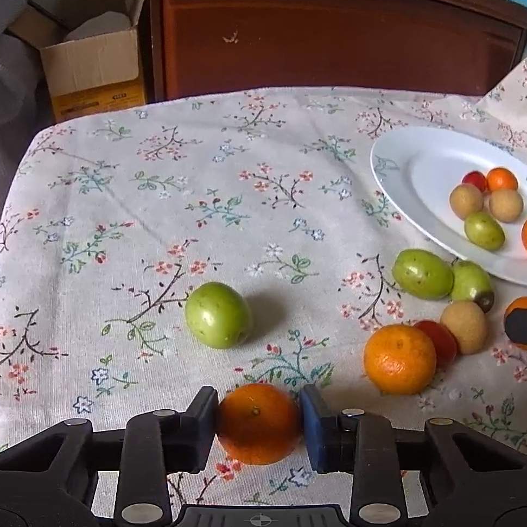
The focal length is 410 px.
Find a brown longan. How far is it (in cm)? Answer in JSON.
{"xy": [464, 325], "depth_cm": 18.9}
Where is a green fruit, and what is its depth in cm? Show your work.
Pixel: (217, 315)
Edge pixels: (193, 291), (242, 340)
Size in pixels = sqrt((242 - 193)^2 + (340 - 291)^2) = 69 px
Actual size: about 3.2 cm
Distance from the camera = focal length * actual size / size in pixels = 410 * 3.2 / 69 = 19.0 cm
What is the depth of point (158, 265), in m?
0.230
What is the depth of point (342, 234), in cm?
25.5
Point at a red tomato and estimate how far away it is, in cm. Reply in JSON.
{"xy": [439, 340], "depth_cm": 18.9}
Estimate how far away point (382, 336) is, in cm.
18.0
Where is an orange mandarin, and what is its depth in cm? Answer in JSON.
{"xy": [259, 430], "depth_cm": 13.4}
